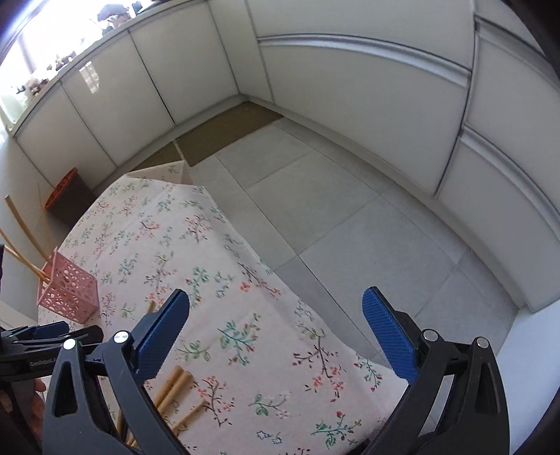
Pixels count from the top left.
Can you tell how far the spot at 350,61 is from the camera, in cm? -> 37.5
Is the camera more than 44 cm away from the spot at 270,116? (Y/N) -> Y
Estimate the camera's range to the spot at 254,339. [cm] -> 18.9
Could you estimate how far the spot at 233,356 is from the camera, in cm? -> 18.3
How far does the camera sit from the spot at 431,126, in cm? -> 31.5
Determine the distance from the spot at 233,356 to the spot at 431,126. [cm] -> 50.7
